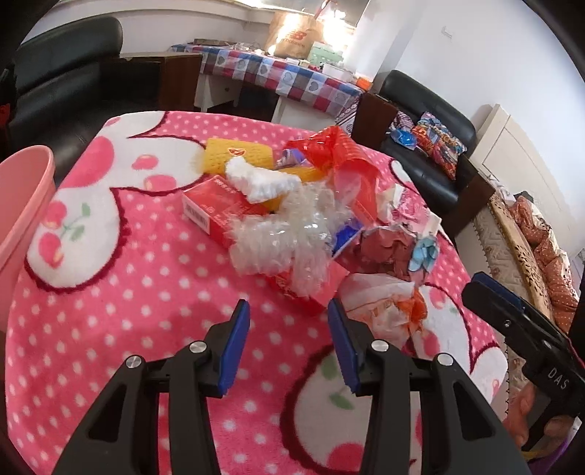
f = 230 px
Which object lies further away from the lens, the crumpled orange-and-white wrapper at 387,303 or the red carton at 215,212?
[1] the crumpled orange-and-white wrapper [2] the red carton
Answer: 2
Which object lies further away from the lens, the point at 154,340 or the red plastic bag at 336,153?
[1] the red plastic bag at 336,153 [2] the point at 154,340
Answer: 1
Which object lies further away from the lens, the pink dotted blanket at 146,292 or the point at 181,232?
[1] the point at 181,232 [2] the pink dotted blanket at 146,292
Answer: 1
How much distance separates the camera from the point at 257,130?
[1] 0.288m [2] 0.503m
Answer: 1
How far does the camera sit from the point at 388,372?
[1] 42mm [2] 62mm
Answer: 2
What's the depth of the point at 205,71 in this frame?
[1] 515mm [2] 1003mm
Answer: 2
